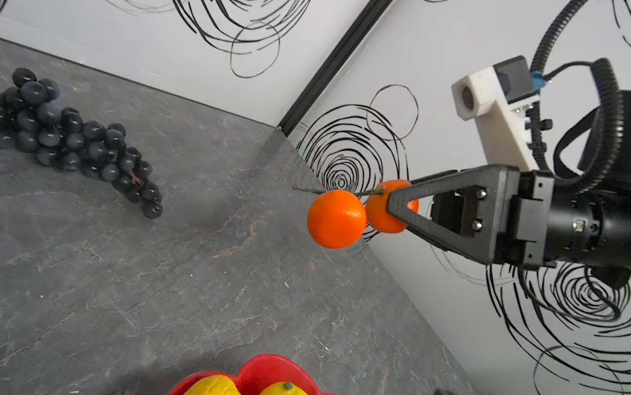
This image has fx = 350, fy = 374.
Q1. What's the range from the camera to pixel (92, 166) (mm)? Roughly is fine. Just the number.
A1. 343

Q2. Given pixel (241, 227) and pixel (187, 393), return the one farther from the camera.
A2. pixel (241, 227)

Q3. Tell me: pixel (508, 39) or pixel (387, 371), which is nearer the camera?
A3. pixel (387, 371)

Q4. Determine whether pixel (432, 329) is located at a distance greater than 910mm from the camera. (Y/N)
A4. N.

Q5. how far away is pixel (241, 227) from pixel (508, 39)
I need it in mm. Roughly is fine. Just the number.
A5. 616

Q6. Depth of pixel (217, 270) from the viewer (mm)? Roughly is fine. Just the number.
A6. 390

Q7. how far apart pixel (217, 270) and pixel (432, 329)
I need it in mm. Roughly is fine. Just the number.
A7. 478

